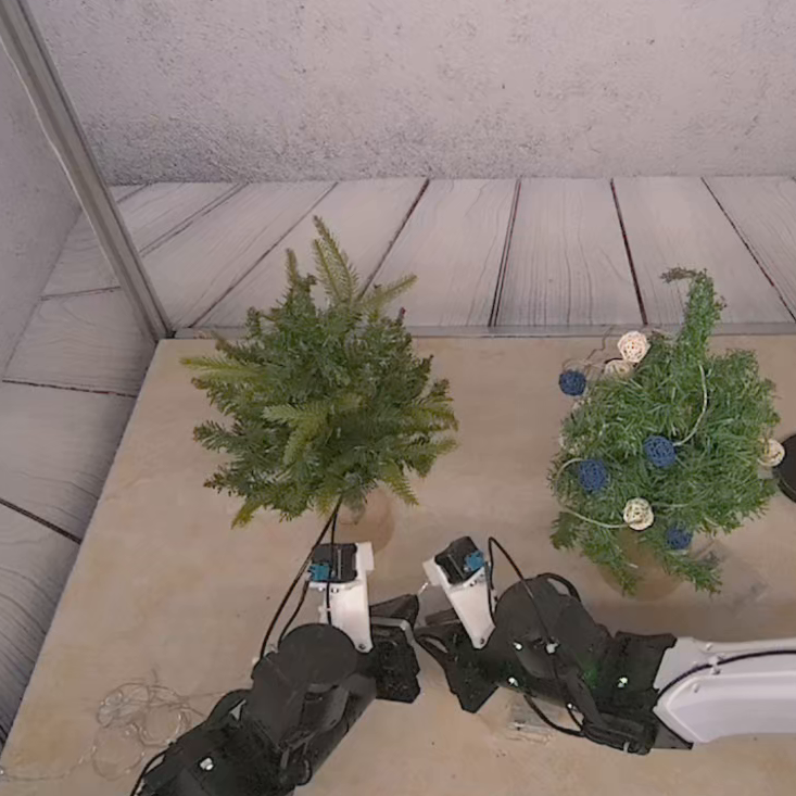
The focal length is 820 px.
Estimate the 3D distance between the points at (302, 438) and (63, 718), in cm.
43.4
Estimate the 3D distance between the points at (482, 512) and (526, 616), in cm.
38.9
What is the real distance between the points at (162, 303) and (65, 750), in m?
0.638
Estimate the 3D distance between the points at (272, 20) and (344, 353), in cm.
43.0
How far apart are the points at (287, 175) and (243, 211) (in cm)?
8.7
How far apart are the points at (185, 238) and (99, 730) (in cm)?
64.2
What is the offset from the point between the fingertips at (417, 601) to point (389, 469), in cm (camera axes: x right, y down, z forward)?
-3.1, -12.4, 2.5
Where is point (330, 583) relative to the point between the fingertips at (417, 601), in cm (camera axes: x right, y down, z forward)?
-5.9, -4.4, -11.8
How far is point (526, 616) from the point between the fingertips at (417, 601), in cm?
17.9
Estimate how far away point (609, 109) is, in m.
1.010
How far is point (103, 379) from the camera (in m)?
1.116
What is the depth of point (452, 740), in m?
0.853
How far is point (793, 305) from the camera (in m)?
1.257
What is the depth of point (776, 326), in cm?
126.8
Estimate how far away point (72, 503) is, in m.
1.029
